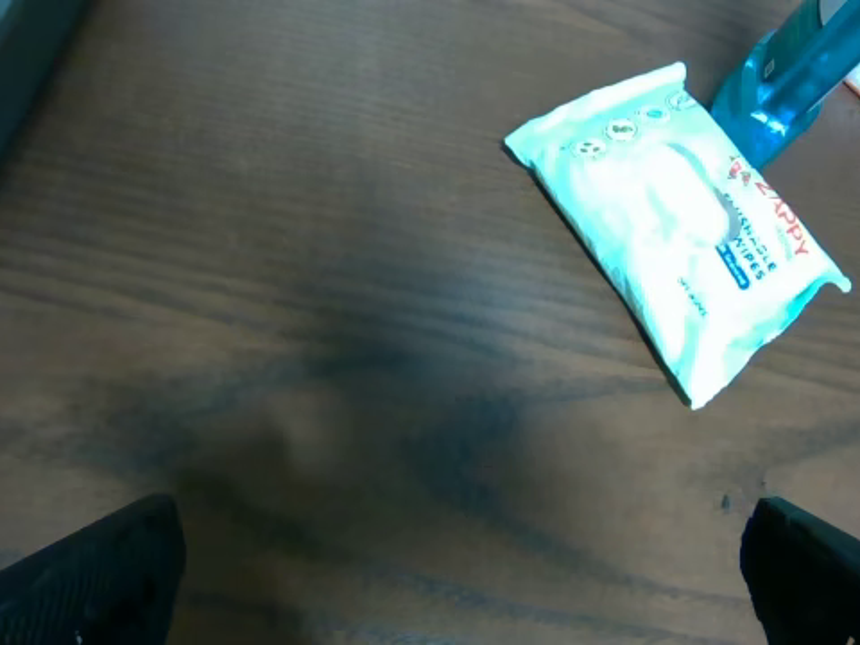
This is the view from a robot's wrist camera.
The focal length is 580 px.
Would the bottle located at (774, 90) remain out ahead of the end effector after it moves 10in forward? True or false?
False.
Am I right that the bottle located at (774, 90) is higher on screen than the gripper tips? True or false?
True.
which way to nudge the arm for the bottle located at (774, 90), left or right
right
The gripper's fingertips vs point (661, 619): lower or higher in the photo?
Higher.
